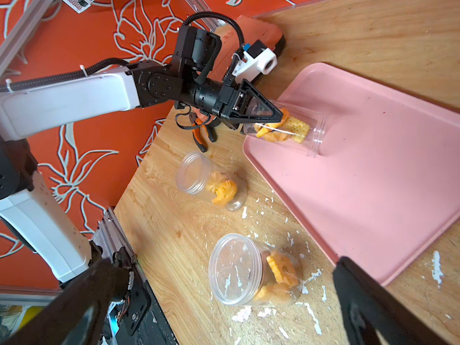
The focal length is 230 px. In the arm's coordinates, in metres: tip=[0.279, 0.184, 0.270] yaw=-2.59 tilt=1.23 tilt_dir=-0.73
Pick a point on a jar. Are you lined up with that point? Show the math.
Jar: pixel (255, 274)
Going straight down, the gripper lands at: (373, 309)
Offset right in the image: about -0.076 m
Offset up in the image: about 0.024 m
Image right, in the arm's axes = (cos(yaw), sin(yaw)) = (cos(-2.59), sin(-2.59)) = (-0.852, -0.524)
Image up, in the arm's axes = (-sin(yaw), cos(yaw)) = (0.524, -0.852)
Move = offset right * image right + offset up * image up = -0.076 * (-0.852, -0.524) + 0.024 * (0.524, -0.852) = (0.077, 0.019) m
Target = tip + move = (0.279, 0.184) + (0.077, 0.019) = (0.356, 0.203) m
Distance to move = sqrt(0.077^2 + 0.019^2) = 0.079 m
Lined up (within 0.02 m)? 0.079 >= 0.02, so no
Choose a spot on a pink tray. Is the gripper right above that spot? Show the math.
Pink tray: pixel (409, 160)
Going straight down, the gripper lands at: (373, 309)
Offset right in the image: about 0.091 m
Offset up in the image: about 0.139 m
Image right, in the arm's axes = (cos(yaw), sin(yaw)) = (cos(-2.59), sin(-2.59)) = (-0.852, -0.524)
Image up, in the arm's axes = (-sin(yaw), cos(yaw)) = (0.524, -0.852)
Move = offset right * image right + offset up * image up = 0.091 * (-0.852, -0.524) + 0.139 * (0.524, -0.852) = (-0.005, -0.166) m
Target = tip + move = (0.279, 0.184) + (-0.005, -0.166) = (0.274, 0.018) m
Distance to move = sqrt((-0.005)^2 + (-0.166)^2) = 0.166 m
Lined up (within 0.02 m)? 0.166 >= 0.02, so no
